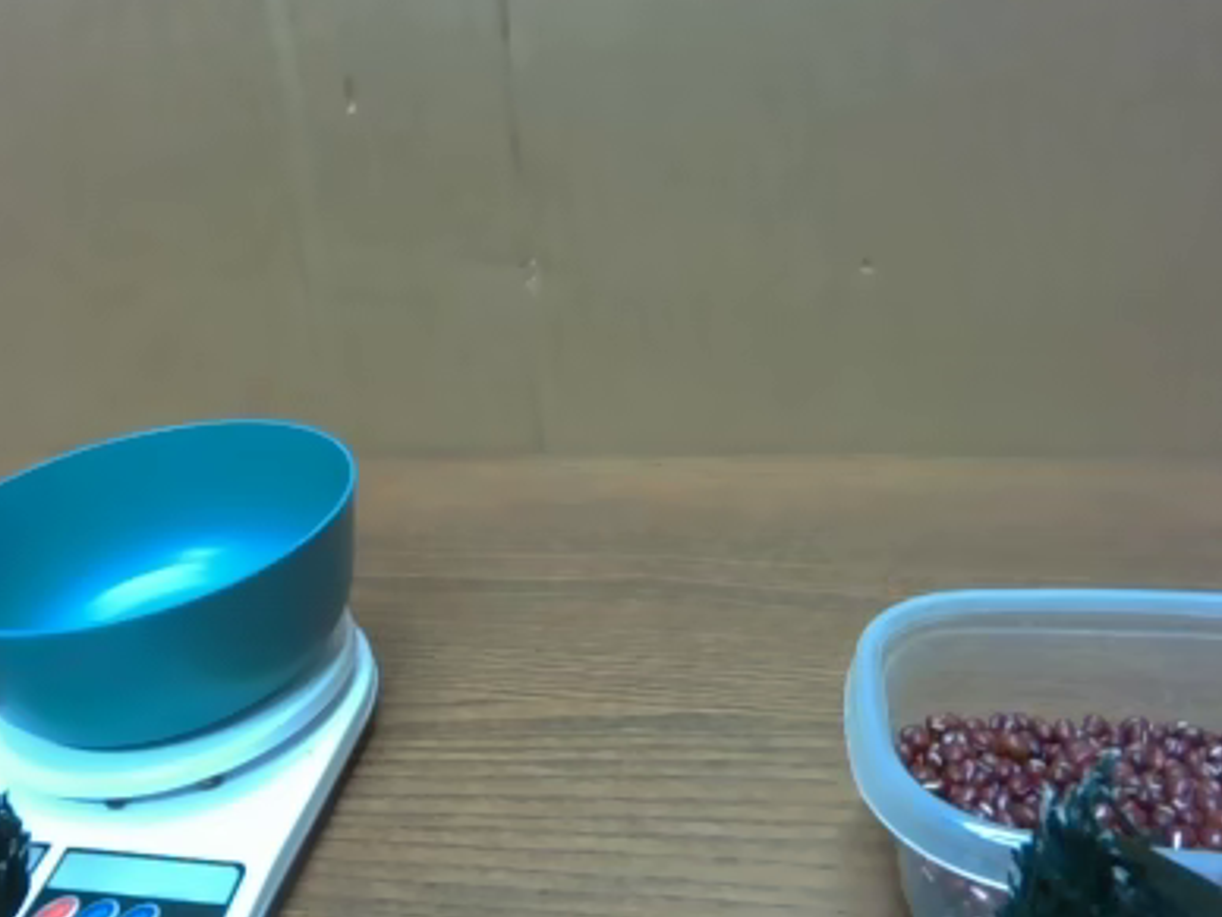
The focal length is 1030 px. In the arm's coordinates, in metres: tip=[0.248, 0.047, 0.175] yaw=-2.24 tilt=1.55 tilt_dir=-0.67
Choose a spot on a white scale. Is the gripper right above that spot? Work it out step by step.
White scale: at (143, 890)
Spot straight below the gripper: below the picture
Gap right in the picture ~ -0.138 m
Gap up in the picture ~ 0.162 m
Picture right, in the arm's axes = (cos(yaw), sin(yaw)) = (cos(-2.24), sin(-2.24)) = (-0.620, -0.784)
Picture up, in the arm's axes = (-sin(yaw), cos(yaw)) = (0.784, -0.620)
Move = gap right * picture right + gap up * picture up = -0.138 * (-0.620, -0.784) + 0.162 * (0.784, -0.620) = (0.213, 0.008) m
New position = tip + move = (0.248, 0.047) + (0.213, 0.008) = (0.461, 0.055) m
Distance to move = sqrt(0.213**2 + 0.008**2) = 0.213 m
Lined up (within 0.02 m)? 0.213 >= 0.02, so no
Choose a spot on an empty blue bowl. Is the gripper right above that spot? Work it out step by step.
Empty blue bowl: at (133, 581)
Spot straight below the gripper: below the picture
Gap right in the picture ~ -0.190 m
Gap up in the picture ~ 0.316 m
Picture right, in the arm's axes = (cos(yaw), sin(yaw)) = (cos(-2.24), sin(-2.24)) = (-0.620, -0.784)
Picture up, in the arm's axes = (-sin(yaw), cos(yaw)) = (0.784, -0.620)
Move = gap right * picture right + gap up * picture up = -0.190 * (-0.620, -0.784) + 0.316 * (0.784, -0.620) = (0.366, -0.047) m
New position = tip + move = (0.248, 0.047) + (0.366, -0.047) = (0.614, 0.000) m
Distance to move = sqrt(0.366**2 + (-0.047)**2) = 0.369 m
Lined up (within 0.02 m)? 0.369 >= 0.02, so no
